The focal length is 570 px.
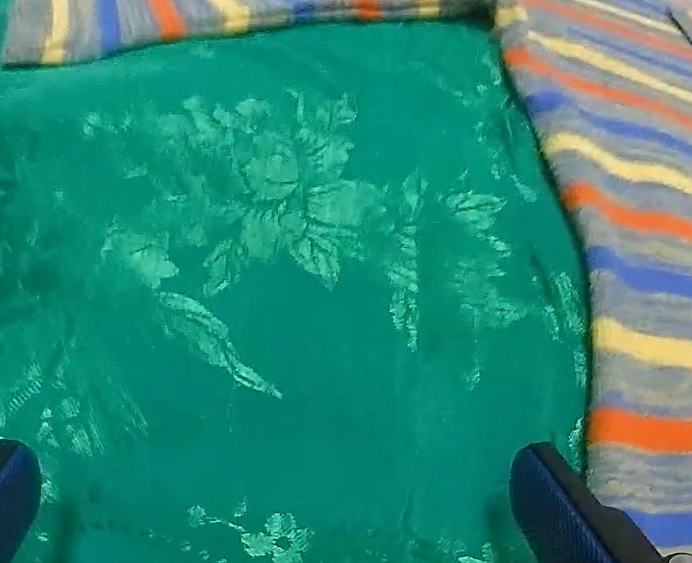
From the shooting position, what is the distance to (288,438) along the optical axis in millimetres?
132

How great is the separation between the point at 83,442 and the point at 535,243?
0.14m

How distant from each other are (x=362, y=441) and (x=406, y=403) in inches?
0.60

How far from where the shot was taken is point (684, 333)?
0.510 feet

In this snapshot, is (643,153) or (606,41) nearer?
(643,153)

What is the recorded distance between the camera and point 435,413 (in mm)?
140

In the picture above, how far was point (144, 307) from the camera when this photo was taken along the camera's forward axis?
0.479 feet

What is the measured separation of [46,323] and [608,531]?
142 millimetres

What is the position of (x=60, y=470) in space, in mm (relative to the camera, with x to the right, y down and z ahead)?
(-67, 46, 117)

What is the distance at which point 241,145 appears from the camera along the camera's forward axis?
0.18 meters

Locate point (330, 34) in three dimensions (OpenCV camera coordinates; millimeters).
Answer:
(-4, -108, 231)

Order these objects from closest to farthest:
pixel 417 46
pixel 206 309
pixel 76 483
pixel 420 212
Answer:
pixel 76 483 < pixel 206 309 < pixel 420 212 < pixel 417 46

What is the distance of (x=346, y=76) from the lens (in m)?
0.21

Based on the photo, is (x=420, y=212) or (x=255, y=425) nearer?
(x=255, y=425)

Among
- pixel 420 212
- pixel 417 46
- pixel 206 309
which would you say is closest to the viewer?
pixel 206 309

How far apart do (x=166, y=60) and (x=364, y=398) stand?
15.9cm

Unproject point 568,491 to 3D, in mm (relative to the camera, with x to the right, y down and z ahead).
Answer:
(41, 38, 92)

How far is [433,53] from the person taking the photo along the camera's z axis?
231 mm

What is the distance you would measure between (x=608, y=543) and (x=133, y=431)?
10.7 centimetres

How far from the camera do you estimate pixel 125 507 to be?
0.381 ft

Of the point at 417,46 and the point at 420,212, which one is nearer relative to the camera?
the point at 420,212

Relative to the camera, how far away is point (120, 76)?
201 mm

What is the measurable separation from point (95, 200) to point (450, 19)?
0.19 meters
